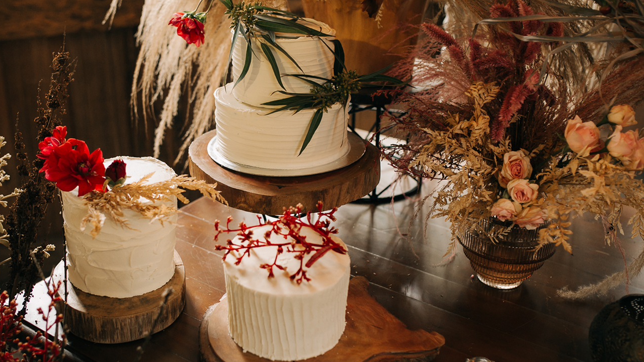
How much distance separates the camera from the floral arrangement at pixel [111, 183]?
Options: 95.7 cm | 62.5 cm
95.7 cm
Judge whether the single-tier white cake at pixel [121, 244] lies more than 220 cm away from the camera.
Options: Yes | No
No
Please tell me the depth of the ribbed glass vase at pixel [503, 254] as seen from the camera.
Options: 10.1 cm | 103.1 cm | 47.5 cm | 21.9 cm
103.1 cm
